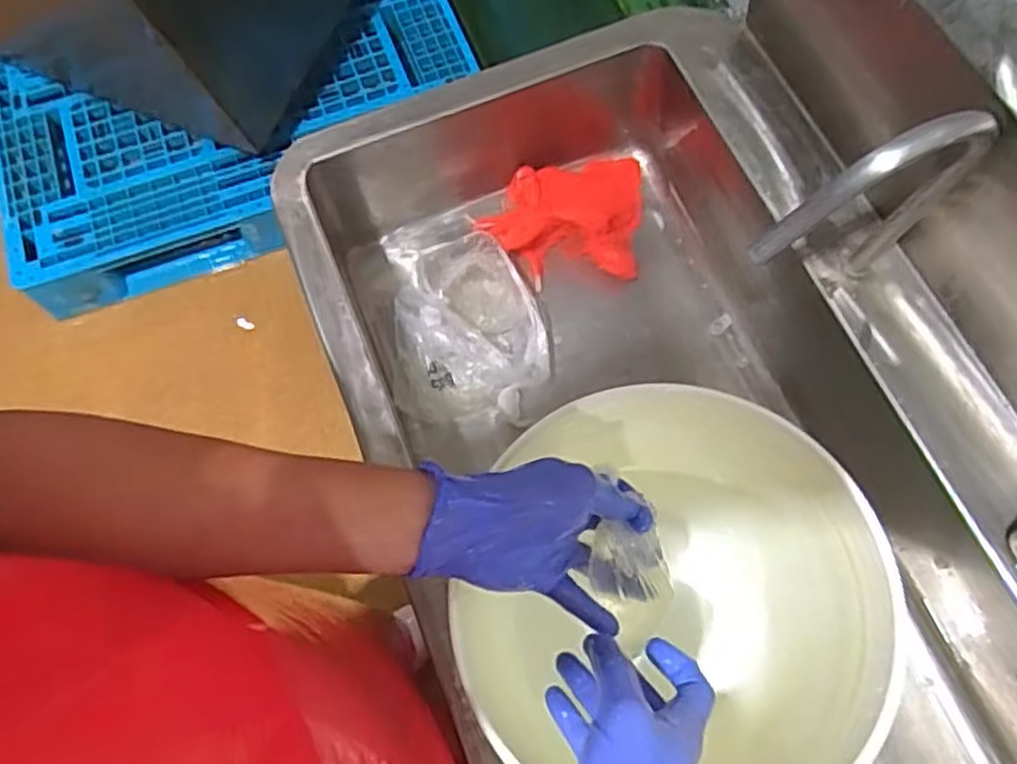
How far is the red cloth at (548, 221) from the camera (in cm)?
92.1
